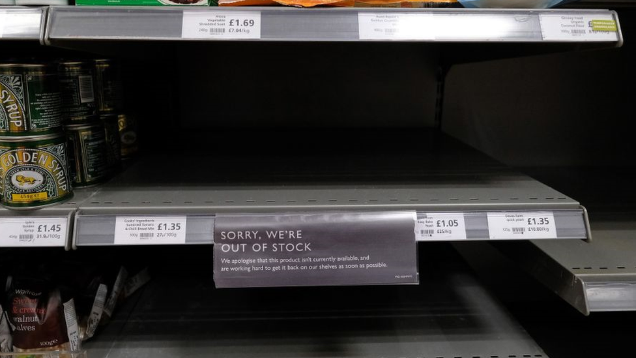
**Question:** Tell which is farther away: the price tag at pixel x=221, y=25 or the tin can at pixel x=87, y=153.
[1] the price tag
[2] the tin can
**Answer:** 2

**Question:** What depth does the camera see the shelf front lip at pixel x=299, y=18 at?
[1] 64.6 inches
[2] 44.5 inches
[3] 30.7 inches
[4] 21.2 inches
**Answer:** 3

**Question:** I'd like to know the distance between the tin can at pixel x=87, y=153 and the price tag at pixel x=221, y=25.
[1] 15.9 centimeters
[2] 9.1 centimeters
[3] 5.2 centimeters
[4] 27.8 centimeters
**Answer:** 4

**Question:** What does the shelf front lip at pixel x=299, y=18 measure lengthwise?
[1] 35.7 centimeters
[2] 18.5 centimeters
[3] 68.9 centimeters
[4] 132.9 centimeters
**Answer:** 3

